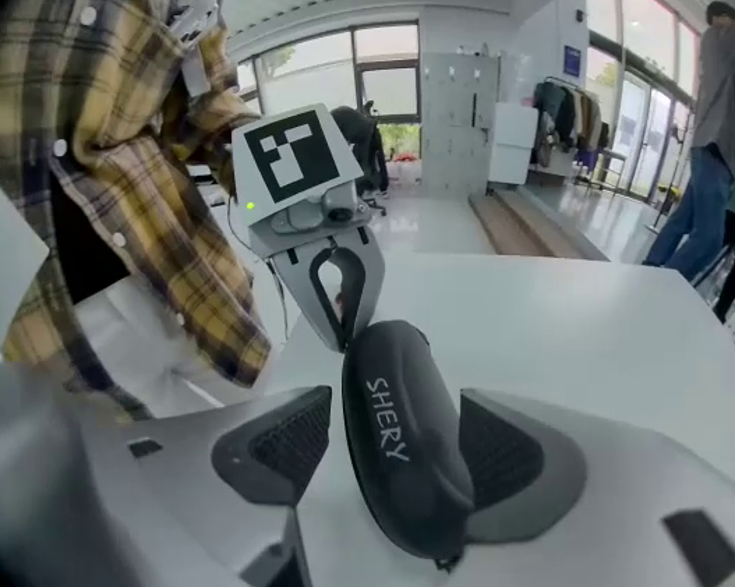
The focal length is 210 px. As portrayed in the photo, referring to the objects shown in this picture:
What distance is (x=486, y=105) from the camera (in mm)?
1847

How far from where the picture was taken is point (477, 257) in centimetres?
28.5

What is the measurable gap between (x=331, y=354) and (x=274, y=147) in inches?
7.10

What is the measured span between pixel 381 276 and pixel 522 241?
2006 millimetres

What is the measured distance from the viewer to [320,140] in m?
0.124

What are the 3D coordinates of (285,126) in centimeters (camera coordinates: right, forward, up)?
(-5.8, 11.4, 11.0)

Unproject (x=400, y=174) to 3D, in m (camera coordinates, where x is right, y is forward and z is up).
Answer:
(0.513, 3.069, 1.918)

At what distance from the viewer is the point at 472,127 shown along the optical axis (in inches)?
82.96

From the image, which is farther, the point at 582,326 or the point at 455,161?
the point at 455,161

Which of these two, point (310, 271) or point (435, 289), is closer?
point (310, 271)

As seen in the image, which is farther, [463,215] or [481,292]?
[463,215]

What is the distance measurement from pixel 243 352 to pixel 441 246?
1.881 meters

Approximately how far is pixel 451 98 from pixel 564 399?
3.286m

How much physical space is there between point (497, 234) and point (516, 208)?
0.629 meters

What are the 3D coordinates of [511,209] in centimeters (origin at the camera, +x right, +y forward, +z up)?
(164.5, 198.7, 96.7)

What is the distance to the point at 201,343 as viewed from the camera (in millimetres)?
234

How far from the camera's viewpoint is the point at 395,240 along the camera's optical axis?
2.028 metres

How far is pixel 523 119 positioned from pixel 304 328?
10.970ft

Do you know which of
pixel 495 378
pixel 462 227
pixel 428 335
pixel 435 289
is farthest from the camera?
pixel 462 227

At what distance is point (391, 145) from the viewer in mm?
2787

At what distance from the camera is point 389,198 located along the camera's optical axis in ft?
9.484

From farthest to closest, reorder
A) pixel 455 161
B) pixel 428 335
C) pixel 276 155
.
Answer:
pixel 455 161
pixel 428 335
pixel 276 155

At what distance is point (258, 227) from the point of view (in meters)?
0.148
